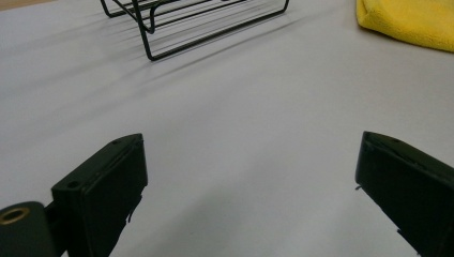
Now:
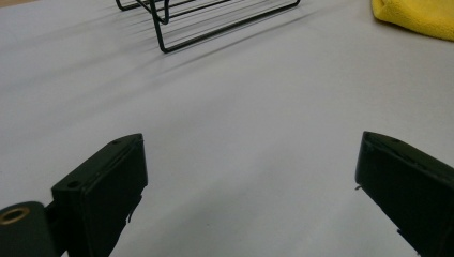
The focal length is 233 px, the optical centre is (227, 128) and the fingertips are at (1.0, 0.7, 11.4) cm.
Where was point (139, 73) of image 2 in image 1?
[127, 80]
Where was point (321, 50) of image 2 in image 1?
[307, 57]
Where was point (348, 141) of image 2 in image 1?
[341, 143]
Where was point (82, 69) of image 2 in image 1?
[70, 77]
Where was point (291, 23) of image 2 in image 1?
[278, 29]
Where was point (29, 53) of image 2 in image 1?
[14, 60]
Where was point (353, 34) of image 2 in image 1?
[337, 41]
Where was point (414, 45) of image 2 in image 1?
[396, 52]
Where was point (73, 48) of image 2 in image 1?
[60, 56]
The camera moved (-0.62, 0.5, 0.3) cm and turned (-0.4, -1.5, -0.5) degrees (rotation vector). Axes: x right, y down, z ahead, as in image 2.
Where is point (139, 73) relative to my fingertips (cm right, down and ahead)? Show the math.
Match in image 1: (127, 80)
Lens distortion: small
With the camera's turn undone = (127, 80) rotated by (0.4, 1.5, 0.5) degrees = (134, 78)
Parallax in x = 134 - 139 = -5 px, too small to triangulate
Depth ≈ 20.8 cm
Right of the camera = (x - centre x) · depth / focal length = (139 - 227) · 20.8 / 233 = -7.9 cm
Down from the camera = (y - centre y) · depth / focal length = (73 - 128) · 20.8 / 233 = -4.9 cm
Offset = (right, down, depth) - fingertips = (-7.9, -4.9, 20.8) - (1.0, 0.7, 11.4) = (-8.9, -5.6, 9.4) cm
If I closed now, would that point be between the fingertips? no
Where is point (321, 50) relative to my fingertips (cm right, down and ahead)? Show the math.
Match in image 1: (307, 57)
Lens distortion: small
With the camera's turn undone = (307, 57) rotated by (0.4, 1.5, 0.5) degrees = (315, 55)
Parallax in x = 315 - 321 = -6 px, too small to triangulate
Depth ≈ 24.1 cm
Right of the camera = (x - centre x) · depth / focal length = (321 - 227) · 24.1 / 233 = 9.7 cm
Down from the camera = (y - centre y) · depth / focal length = (50 - 128) · 24.1 / 233 = -8.1 cm
Offset = (right, down, depth) - fingertips = (9.7, -8.1, 24.1) - (1.0, 0.7, 11.4) = (8.7, -8.8, 12.7) cm
If I closed now, would that point be between the fingertips? no
